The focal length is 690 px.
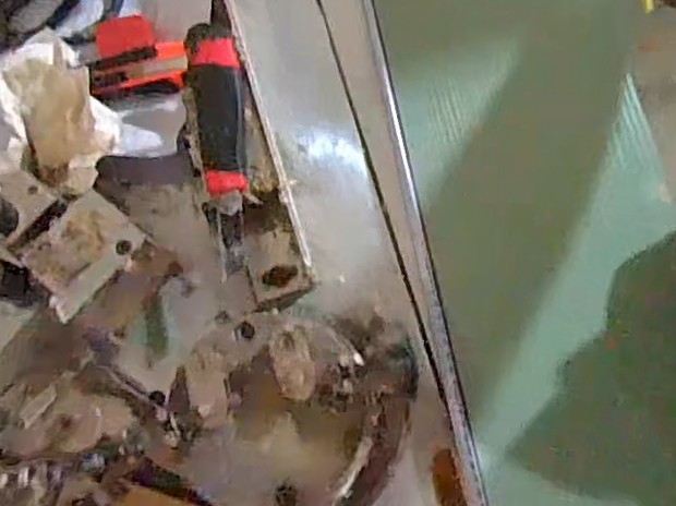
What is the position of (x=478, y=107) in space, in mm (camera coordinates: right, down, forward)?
(120, -125, 592)

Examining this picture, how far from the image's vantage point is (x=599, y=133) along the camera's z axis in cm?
57.3

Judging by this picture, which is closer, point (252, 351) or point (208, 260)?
point (252, 351)

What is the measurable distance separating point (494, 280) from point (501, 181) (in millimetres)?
86

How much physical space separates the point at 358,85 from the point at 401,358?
0.240m

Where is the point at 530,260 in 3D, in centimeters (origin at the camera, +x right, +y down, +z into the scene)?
(15.5, 0.6, 55.5)

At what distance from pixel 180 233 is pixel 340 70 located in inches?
7.85

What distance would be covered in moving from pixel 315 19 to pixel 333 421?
370mm

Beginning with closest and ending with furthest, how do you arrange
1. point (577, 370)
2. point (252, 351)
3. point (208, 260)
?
point (252, 351) < point (577, 370) < point (208, 260)

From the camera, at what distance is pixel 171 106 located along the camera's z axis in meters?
0.578

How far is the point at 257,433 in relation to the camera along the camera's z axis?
1.307 feet

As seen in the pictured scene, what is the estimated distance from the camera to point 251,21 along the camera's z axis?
60.2cm

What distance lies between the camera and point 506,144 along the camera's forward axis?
581 mm

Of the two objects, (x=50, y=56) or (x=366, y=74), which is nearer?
(x=50, y=56)

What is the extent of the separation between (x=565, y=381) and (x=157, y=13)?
0.449 m

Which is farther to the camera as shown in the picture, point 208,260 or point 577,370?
point 208,260

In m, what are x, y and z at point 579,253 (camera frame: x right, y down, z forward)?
(0.193, 0.000, 0.552)

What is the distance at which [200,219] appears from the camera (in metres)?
0.569

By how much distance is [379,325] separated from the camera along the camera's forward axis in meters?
0.537

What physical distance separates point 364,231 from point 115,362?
0.726ft

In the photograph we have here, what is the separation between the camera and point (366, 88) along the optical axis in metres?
0.602

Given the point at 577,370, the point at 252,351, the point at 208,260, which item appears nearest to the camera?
the point at 252,351

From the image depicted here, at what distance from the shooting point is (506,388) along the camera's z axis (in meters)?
0.514
